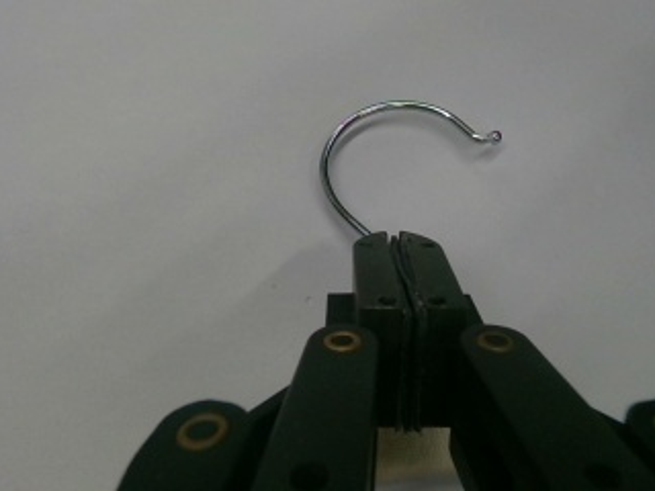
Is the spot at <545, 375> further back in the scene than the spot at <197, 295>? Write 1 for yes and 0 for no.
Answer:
0
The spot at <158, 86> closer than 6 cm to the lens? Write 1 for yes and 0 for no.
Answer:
0
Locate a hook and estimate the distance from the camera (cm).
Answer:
<406, 105>, 13.8 cm
